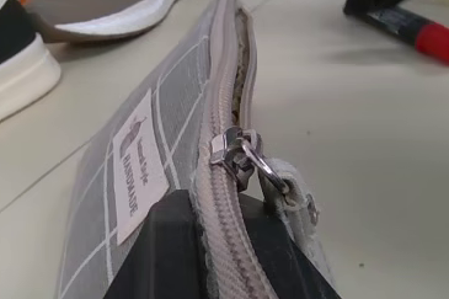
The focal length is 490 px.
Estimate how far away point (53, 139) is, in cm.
32.6
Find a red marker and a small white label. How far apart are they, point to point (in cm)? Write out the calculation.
Red marker: at (427, 36), depth ~ 28.5 cm
Small white label: at (140, 186), depth ~ 13.7 cm
Difference in the image plane ~ 18.3 cm
Depth difference = 28.5 - 13.7 = 14.8 cm
Total distance = sqrt(difference in the image plane**2 + depth difference**2) = sqrt(18.3**2 + 14.8**2) = 23.5 cm
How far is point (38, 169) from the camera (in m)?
0.299
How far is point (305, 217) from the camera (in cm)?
8.4
